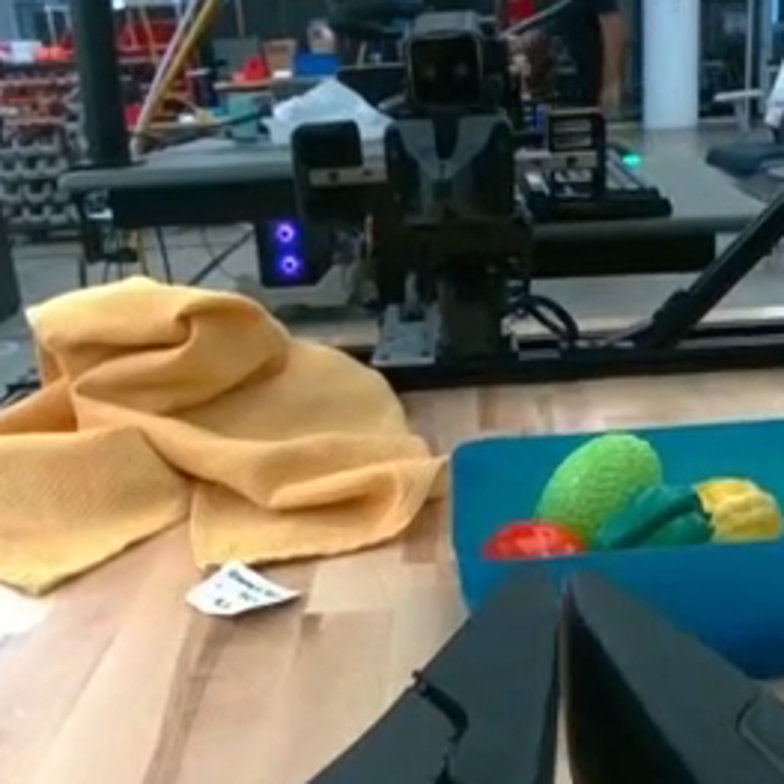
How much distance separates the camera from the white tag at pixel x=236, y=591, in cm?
It's 50.3 cm away.

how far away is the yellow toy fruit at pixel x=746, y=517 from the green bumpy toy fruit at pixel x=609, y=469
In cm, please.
Somewhere around 7.0 cm.

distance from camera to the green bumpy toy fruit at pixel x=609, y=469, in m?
It's 0.461 m away.

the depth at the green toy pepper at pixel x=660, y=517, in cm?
It's about 43.4 cm away.

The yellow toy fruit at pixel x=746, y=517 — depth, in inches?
Approximately 18.2 in.

